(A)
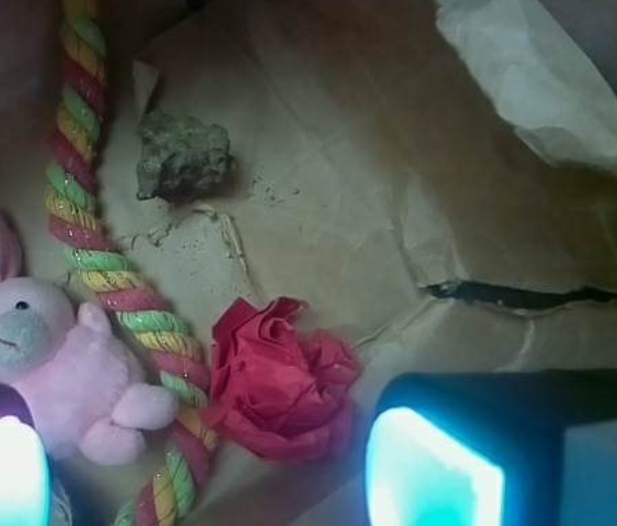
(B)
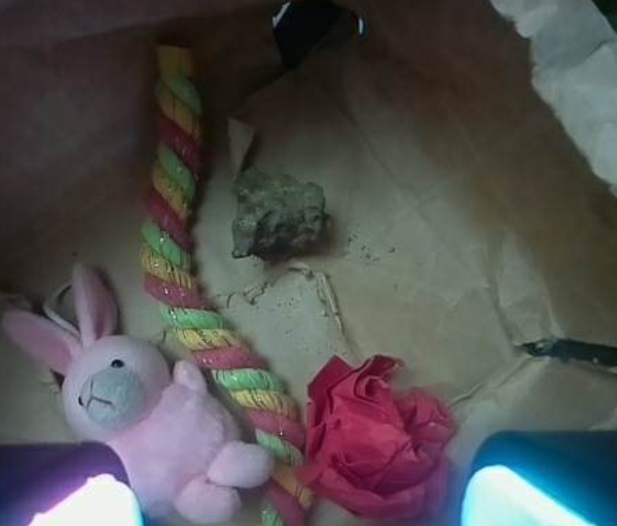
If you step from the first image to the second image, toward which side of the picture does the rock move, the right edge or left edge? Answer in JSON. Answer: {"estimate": "right edge"}
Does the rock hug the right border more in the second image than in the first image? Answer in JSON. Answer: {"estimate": "yes"}
